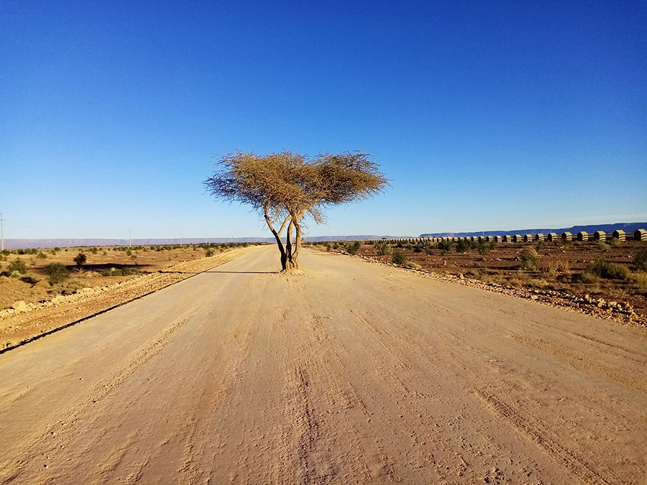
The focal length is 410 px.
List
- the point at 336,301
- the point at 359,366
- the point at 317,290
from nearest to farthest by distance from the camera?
the point at 359,366
the point at 336,301
the point at 317,290

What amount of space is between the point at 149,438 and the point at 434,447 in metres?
2.64

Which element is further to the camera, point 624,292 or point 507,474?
point 624,292

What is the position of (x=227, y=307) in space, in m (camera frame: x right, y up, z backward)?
(-2.71, -1.83, -11.67)

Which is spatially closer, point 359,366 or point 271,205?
point 359,366

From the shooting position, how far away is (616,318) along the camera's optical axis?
8984 millimetres

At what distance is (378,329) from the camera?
8.43m

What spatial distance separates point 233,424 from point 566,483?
293 centimetres

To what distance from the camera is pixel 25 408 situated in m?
4.79

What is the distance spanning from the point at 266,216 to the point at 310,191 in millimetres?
2756

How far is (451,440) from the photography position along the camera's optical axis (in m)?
3.74

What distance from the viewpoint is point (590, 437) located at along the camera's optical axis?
373 cm

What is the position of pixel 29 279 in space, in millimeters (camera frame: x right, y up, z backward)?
(-16363, -2083, -23047)

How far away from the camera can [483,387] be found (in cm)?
503

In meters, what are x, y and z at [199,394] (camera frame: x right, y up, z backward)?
(-1.51, -1.86, -5.05)

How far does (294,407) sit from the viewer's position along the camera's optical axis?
15.0 ft

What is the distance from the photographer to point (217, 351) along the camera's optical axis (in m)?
7.05

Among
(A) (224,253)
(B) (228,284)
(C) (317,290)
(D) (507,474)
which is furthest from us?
(A) (224,253)

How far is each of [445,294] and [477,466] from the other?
412 inches

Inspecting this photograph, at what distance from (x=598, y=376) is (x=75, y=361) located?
764 centimetres

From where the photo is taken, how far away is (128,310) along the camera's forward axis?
11.6 meters

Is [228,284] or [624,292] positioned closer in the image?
[624,292]

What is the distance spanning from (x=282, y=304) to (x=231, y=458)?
8592 mm
